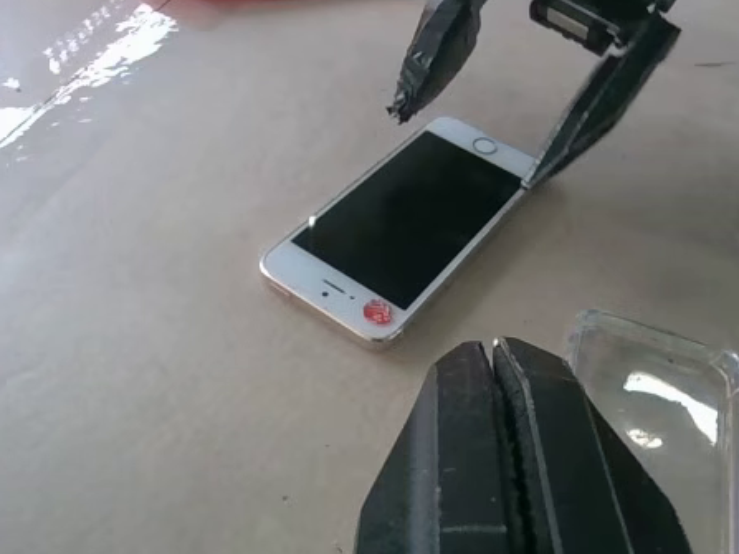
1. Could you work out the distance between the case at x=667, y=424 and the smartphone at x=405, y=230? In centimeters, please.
11.4 centimeters
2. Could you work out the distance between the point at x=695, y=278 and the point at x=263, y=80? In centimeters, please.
20.7 centimeters
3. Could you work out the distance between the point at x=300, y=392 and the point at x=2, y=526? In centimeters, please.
8.6 centimeters
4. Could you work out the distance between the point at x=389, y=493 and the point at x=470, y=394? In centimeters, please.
1.6 centimeters
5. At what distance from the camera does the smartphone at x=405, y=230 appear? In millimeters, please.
247 millimeters
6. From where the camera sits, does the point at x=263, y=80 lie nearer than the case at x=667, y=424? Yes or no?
no
